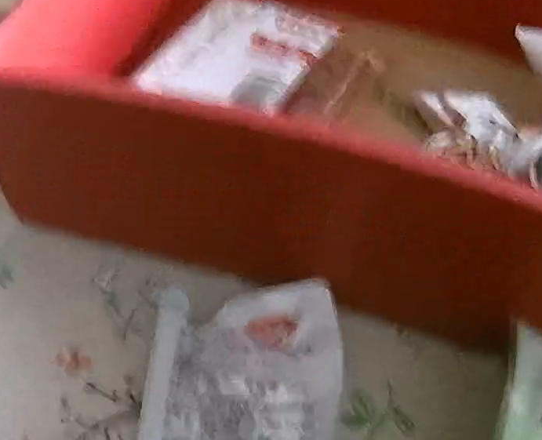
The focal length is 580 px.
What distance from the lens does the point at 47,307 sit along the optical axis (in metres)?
0.18

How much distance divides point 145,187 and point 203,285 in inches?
1.56

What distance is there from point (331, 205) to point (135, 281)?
0.240 feet

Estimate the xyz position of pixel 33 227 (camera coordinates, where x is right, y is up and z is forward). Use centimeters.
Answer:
(-8.3, 0.0, 19.6)

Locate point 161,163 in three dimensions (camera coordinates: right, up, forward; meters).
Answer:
(-0.028, 0.015, 0.153)

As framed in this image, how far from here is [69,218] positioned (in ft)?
0.61

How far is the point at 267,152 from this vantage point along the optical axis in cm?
13.9

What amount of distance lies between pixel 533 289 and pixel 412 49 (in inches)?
6.56

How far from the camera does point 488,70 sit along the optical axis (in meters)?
0.27

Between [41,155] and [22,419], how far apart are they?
0.257 ft

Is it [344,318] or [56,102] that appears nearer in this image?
[56,102]

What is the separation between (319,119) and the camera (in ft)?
0.72

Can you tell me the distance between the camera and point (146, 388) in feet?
0.52

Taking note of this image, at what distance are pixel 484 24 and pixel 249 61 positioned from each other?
5.05 inches

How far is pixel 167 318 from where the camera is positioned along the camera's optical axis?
17.2 centimetres

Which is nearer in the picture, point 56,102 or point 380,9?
point 56,102

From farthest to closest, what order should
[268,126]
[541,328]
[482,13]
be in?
[482,13] → [541,328] → [268,126]

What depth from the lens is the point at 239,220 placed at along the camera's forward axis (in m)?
0.16

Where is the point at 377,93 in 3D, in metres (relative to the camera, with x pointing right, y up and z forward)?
(0.046, 0.056, 0.249)

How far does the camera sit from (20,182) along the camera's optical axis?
0.18 m

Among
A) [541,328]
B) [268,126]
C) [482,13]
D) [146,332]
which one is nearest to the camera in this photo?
[268,126]

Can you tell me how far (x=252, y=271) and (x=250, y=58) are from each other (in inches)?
3.64

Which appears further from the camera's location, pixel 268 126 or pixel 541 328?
pixel 541 328
